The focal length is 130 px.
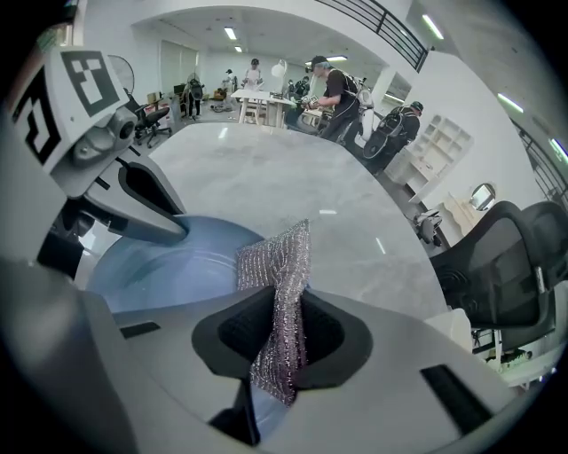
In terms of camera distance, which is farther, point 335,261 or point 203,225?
point 335,261

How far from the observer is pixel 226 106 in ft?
9.584

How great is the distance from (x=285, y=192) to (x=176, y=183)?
0.652ft

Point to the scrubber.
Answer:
[277,257]

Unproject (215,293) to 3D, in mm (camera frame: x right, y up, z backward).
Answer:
(-71, -72, -117)

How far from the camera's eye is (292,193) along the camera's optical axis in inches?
9.52

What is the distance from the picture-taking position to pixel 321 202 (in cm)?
24.7

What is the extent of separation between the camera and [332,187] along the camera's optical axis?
28.9 cm

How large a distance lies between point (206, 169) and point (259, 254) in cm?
21.2

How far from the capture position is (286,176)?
0.272 m

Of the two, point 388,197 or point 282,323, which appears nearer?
point 282,323

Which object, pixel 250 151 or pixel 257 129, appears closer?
pixel 250 151

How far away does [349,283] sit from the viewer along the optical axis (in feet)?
0.534

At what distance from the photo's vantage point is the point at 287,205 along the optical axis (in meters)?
0.221

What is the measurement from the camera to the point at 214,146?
288 millimetres

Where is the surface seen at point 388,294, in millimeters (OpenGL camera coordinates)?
(157, -111, -162)

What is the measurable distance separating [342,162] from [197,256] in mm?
454

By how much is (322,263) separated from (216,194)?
191mm
